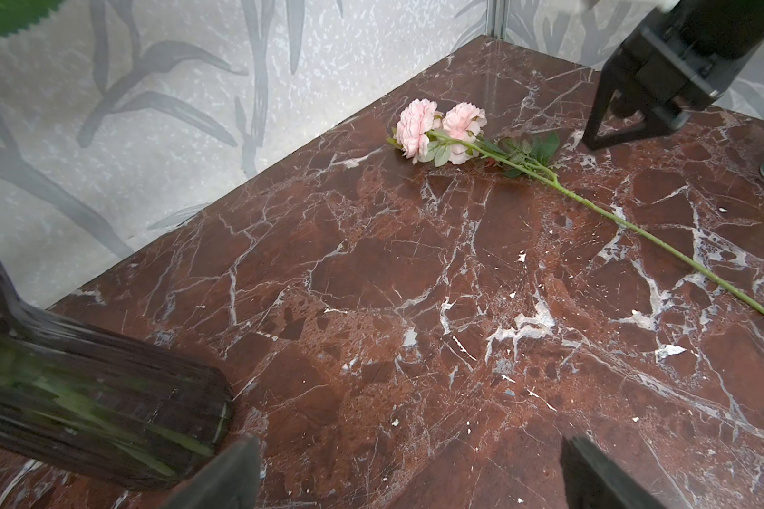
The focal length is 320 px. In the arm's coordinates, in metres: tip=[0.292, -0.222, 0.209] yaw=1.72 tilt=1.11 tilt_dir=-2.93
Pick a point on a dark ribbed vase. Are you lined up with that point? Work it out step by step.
Dark ribbed vase: pixel (80, 409)
Going straight down, the gripper lands at: (440, 500)
Offset right in the picture ≈ -0.219 m
Offset up in the picture ≈ 0.040 m
Picture right, in the arm's axes = (cos(yaw), sin(yaw)) = (cos(1.72), sin(1.72)) = (-0.149, 0.989)
Picture up, in the arm's axes = (-sin(yaw), cos(yaw)) = (-0.989, -0.149)
Move = offset right × picture right + offset up × picture up = -0.219 × (-0.149, 0.989) + 0.040 × (-0.989, -0.149) = (-0.007, -0.223) m
Goal = tip + move = (0.292, -0.222) + (-0.007, -0.223) = (0.285, -0.445) m
Length of the move = √((-0.007)² + (-0.223)²) = 0.223 m
Lined up (within 0.02 m)? 0.223 ≥ 0.02, so no
